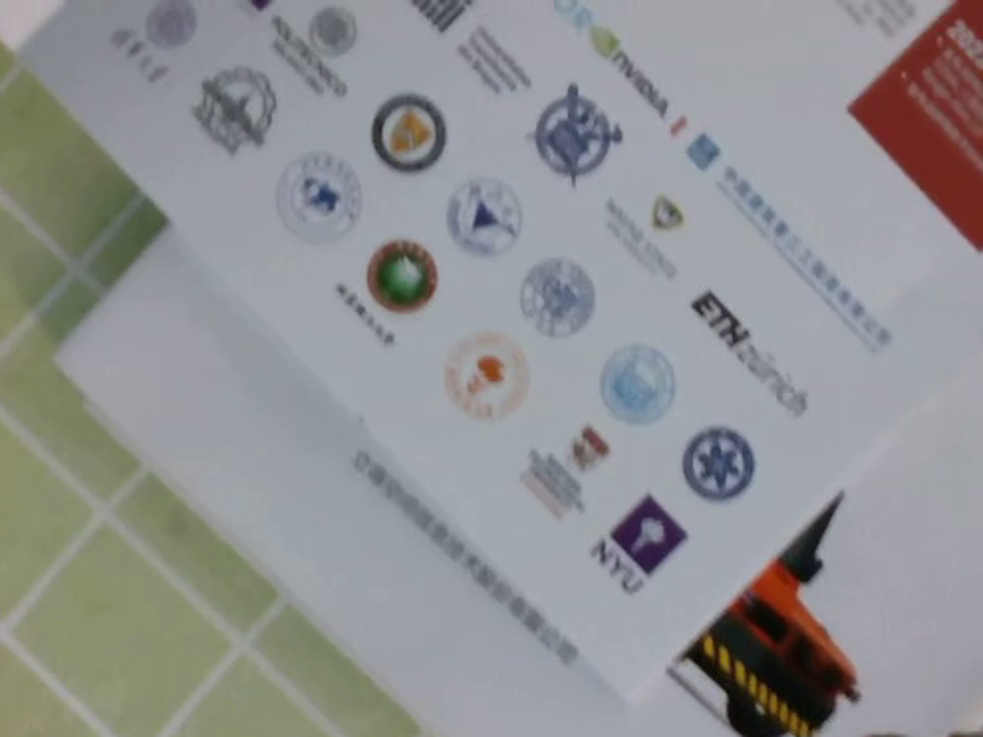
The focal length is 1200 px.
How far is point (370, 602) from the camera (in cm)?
29.5
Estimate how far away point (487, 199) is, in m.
0.29
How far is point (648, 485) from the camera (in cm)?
28.8
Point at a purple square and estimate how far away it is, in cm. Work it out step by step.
Position in the image: (646, 535)
Endpoints: (629, 515), (668, 554)
Size in pixels = √((668 − 629)² + (554 − 515)²) = 55 px
Physical size ≈ 1.3 cm
Distance from the camera = focal length × physical size / size in pixels = 1200 × 1.3 / 55 = 28.4 cm
